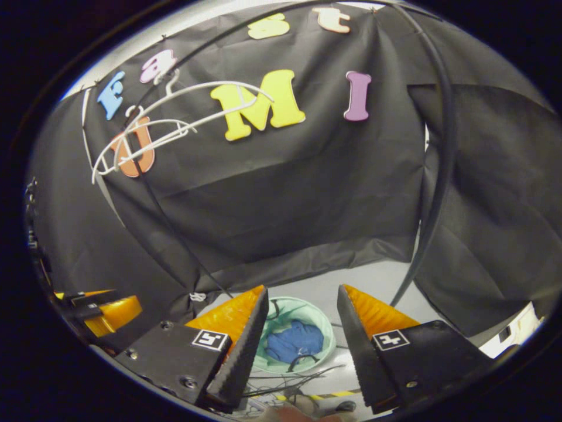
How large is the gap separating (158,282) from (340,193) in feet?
3.823

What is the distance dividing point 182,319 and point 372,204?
1507 millimetres

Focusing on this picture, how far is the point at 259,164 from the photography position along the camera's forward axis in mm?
788

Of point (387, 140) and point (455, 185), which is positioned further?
point (387, 140)

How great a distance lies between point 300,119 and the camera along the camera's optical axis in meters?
0.678

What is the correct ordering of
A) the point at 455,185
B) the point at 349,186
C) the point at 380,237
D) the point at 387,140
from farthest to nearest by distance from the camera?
the point at 380,237 > the point at 349,186 > the point at 387,140 > the point at 455,185

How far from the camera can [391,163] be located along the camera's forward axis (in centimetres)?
81.9

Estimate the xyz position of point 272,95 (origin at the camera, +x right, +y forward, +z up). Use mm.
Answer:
(-50, 611, 520)

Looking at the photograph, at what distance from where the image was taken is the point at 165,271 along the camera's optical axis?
2.688 ft

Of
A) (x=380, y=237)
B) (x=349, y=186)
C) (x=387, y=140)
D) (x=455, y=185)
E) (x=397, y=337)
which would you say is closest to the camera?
(x=397, y=337)

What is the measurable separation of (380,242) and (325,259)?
0.442m

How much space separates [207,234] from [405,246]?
133.4cm

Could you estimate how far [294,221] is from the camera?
104.7 cm

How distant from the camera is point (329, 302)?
1.103 meters

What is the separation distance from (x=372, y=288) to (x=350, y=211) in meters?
0.655

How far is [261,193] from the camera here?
88.3 cm

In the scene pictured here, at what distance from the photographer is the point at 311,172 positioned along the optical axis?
85.6 cm

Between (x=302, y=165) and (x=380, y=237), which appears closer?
(x=302, y=165)

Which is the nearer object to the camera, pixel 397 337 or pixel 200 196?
pixel 397 337

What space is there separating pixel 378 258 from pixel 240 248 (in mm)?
1012

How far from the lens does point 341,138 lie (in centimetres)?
76.2

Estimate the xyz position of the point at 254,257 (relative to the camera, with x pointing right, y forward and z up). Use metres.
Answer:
(-0.176, 1.190, -0.340)

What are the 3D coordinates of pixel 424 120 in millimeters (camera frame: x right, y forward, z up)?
(685, 616, 525)
